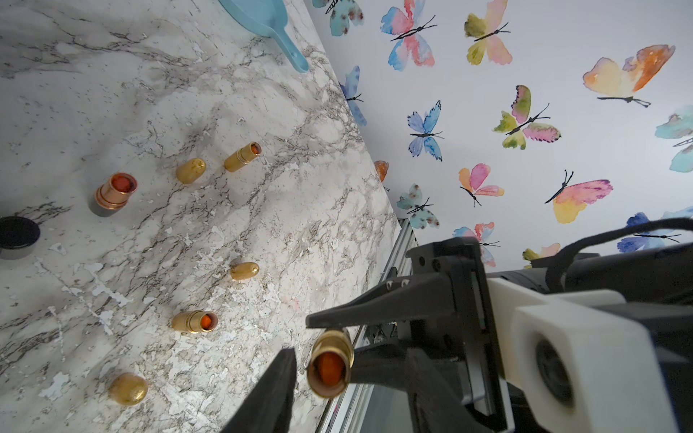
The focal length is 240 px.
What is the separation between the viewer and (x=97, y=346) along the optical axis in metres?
0.20

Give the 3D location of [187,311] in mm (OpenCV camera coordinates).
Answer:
(-159, 84, 238)

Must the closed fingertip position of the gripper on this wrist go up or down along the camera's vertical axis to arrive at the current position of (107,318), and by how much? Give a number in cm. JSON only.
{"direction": "down", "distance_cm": 2.7}

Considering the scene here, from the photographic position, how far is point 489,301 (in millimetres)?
131

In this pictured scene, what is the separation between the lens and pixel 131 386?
18.9cm

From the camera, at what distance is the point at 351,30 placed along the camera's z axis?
0.61 metres

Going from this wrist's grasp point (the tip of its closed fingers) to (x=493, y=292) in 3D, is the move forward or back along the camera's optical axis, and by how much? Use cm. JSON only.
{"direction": "forward", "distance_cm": 3.4}

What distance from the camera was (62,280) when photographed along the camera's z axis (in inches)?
7.44

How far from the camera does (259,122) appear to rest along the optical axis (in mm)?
377

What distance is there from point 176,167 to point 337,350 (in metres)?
0.27

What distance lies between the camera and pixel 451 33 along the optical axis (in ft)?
1.78

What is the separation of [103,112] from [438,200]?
28.00 inches

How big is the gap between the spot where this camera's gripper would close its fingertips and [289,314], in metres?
0.28

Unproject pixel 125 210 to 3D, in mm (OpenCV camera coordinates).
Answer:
(-211, -9, 227)

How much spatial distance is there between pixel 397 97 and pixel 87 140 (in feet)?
2.00

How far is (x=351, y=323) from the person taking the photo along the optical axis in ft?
0.45

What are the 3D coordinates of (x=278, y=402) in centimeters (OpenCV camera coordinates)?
(-2.2, 5.2, 7.3)

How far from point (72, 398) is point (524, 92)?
799 millimetres

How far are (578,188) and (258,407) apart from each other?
0.78 metres

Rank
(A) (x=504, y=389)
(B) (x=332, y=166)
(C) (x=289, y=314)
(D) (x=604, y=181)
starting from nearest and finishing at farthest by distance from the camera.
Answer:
1. (A) (x=504, y=389)
2. (C) (x=289, y=314)
3. (B) (x=332, y=166)
4. (D) (x=604, y=181)

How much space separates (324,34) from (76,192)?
640 mm

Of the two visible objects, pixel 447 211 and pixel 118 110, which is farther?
pixel 447 211

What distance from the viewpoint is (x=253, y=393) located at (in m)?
0.07

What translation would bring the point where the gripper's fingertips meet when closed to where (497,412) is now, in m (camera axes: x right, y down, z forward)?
(0.075, 0.041, 0.027)

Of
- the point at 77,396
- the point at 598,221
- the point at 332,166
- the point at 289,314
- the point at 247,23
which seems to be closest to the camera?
the point at 77,396

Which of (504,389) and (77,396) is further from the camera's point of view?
(77,396)
